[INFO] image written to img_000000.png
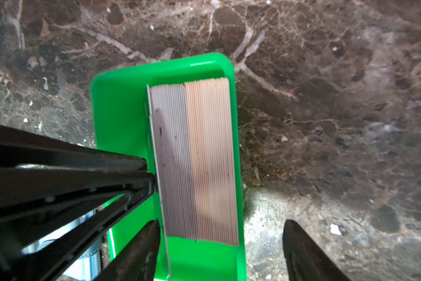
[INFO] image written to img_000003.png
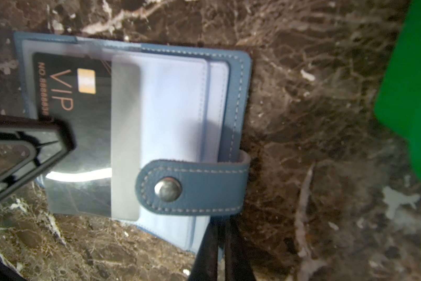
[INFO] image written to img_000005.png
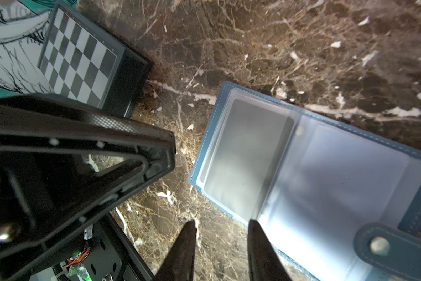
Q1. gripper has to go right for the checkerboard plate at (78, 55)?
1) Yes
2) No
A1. 2

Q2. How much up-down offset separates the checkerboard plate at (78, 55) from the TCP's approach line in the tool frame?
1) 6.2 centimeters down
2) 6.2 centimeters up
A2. 2

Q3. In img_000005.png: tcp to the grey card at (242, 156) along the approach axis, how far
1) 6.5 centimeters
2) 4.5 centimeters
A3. 1

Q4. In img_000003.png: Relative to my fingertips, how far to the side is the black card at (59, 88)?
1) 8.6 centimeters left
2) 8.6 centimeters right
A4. 1

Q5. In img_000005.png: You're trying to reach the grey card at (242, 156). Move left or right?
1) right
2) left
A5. 1

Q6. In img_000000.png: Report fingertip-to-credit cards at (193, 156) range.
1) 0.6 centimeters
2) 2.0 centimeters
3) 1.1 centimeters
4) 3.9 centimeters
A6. 4

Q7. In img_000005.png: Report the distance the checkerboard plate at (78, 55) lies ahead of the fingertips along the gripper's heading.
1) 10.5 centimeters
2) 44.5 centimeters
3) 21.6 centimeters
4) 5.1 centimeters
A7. 3

